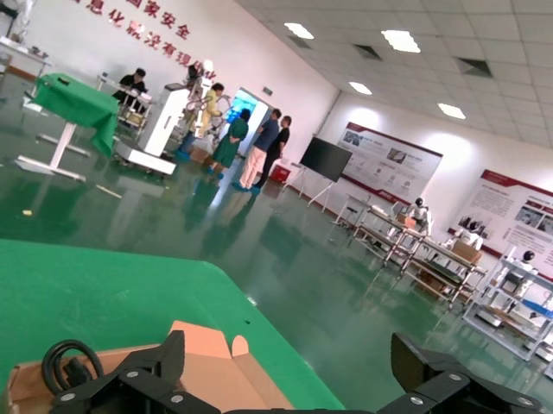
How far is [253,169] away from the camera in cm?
524.7

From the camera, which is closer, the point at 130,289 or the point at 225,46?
the point at 130,289

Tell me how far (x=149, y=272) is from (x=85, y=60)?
19.699ft

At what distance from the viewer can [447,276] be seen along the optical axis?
4.168m

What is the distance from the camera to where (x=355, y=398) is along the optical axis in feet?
5.962

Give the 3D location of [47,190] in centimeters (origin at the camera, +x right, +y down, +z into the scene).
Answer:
(-171.0, -13.8, 248.0)

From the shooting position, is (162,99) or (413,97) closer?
(162,99)

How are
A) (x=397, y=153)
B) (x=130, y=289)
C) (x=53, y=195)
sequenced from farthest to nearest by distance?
(x=397, y=153) > (x=53, y=195) > (x=130, y=289)

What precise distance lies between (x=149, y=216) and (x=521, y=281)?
4.080m

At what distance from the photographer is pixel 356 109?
6.721 metres

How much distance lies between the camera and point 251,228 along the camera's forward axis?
3.698 metres

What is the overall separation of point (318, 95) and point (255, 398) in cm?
713.4

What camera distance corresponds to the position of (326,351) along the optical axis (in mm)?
2114

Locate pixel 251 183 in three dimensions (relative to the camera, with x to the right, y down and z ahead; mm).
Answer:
(-429, -402, 5351)

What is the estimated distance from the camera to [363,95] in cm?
674.8

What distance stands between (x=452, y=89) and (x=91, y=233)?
15.816ft

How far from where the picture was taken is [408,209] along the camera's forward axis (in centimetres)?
525.8

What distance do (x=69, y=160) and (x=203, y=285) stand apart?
313.1 centimetres

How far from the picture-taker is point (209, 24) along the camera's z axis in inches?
236.72

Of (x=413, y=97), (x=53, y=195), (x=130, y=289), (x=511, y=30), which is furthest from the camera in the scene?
(x=413, y=97)

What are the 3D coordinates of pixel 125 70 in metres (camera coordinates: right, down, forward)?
(-2.573, -2.341, 5.664)

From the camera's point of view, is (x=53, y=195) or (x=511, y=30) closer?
(x=53, y=195)

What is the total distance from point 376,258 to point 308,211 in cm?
150.9
